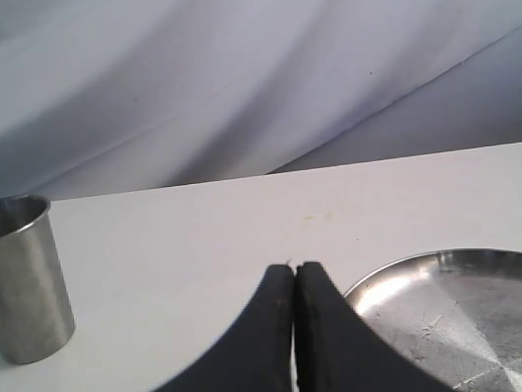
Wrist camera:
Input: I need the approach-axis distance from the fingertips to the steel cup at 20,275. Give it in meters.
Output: 0.213 meters.
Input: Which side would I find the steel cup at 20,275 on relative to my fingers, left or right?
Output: Left.
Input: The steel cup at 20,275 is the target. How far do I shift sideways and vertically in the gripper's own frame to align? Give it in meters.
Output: 0.199 meters left / 0.114 meters down.
